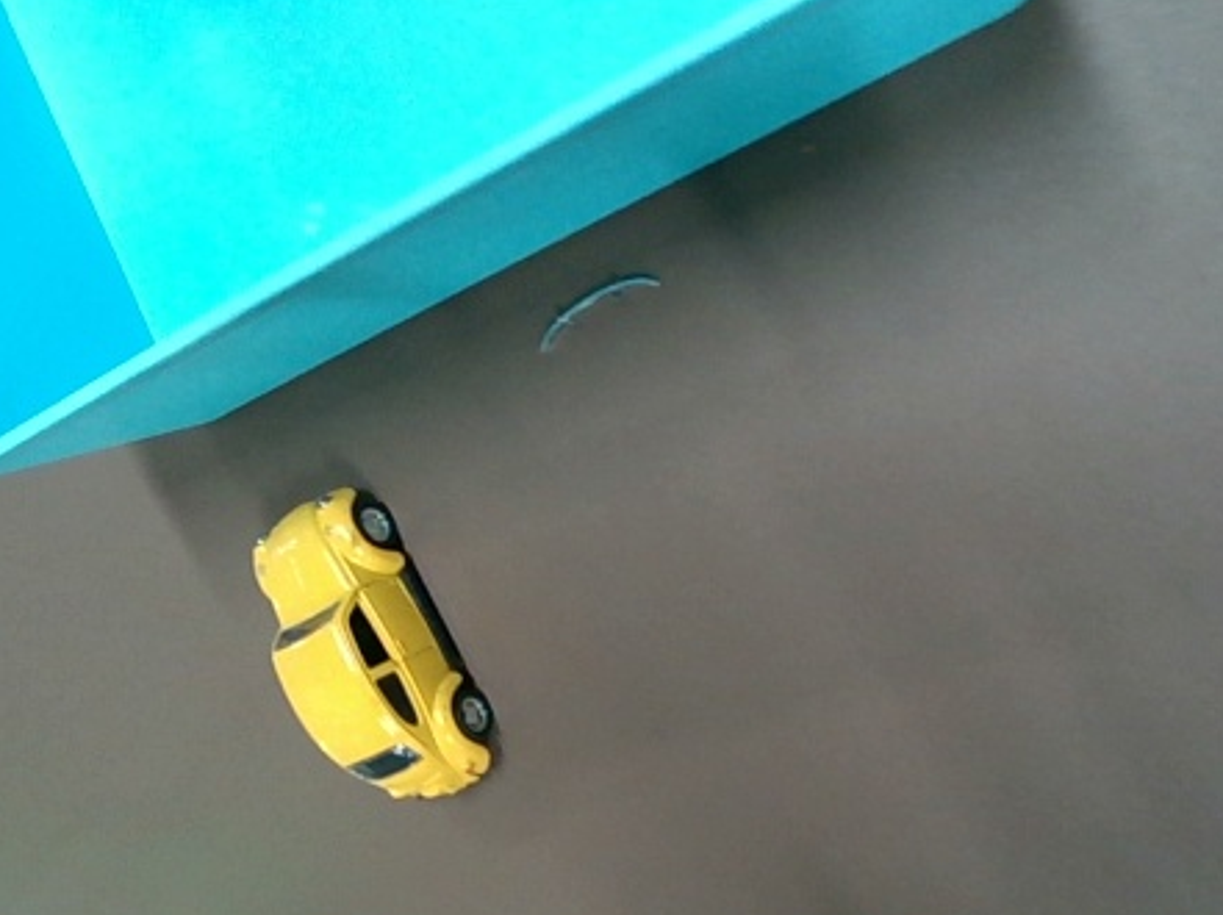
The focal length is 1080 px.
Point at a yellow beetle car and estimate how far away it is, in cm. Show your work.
Pixel: (370, 666)
Edge pixels: (292, 513), (436, 794)
Apparent size = √((436 - 292)² + (794 - 513)²) = 316 px
Real size ≈ 10.2 cm
Distance = focal length · real size / apparent size = 1080 · 10.2 / 316 = 34.9 cm
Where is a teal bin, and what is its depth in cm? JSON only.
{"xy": [173, 164], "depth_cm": 34.0}
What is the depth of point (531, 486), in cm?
33.1
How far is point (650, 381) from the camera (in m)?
0.308
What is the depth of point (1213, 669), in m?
0.279
